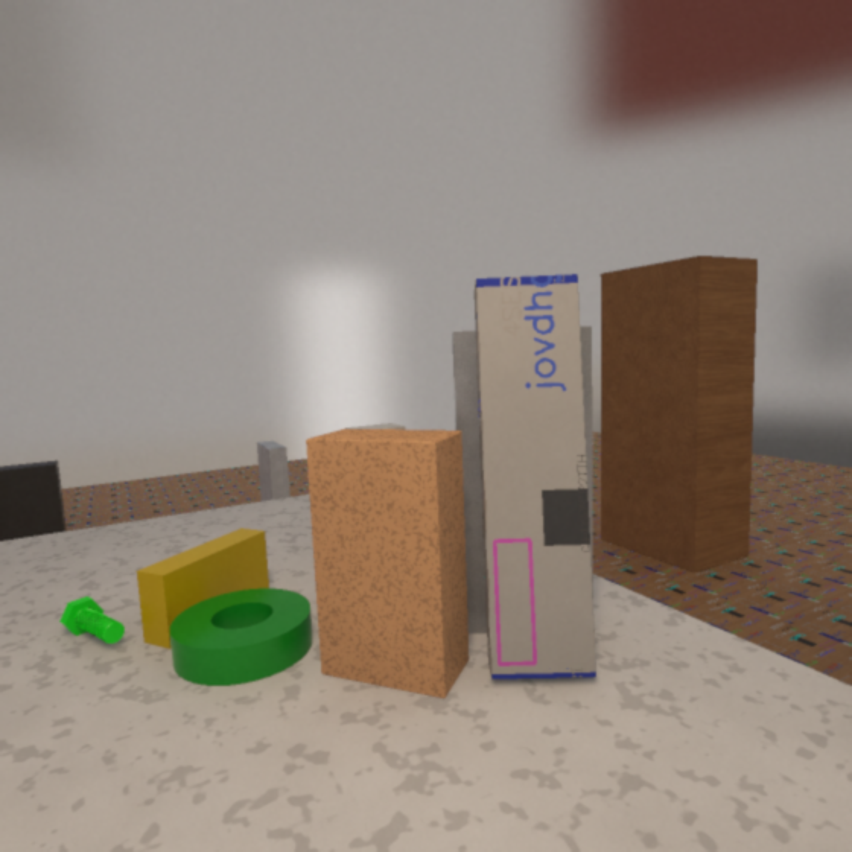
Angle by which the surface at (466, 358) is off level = 90 deg
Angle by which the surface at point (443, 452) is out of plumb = 0 deg
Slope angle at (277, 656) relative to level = 90 deg
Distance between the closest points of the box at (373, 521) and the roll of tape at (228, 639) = 2 cm
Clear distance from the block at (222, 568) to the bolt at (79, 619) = 1 cm
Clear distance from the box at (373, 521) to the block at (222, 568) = 9 cm
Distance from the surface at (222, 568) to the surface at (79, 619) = 8 cm
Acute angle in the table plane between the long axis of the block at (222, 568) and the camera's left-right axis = 65 deg
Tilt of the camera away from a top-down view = 83 deg
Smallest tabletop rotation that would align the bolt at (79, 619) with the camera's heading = 53 deg
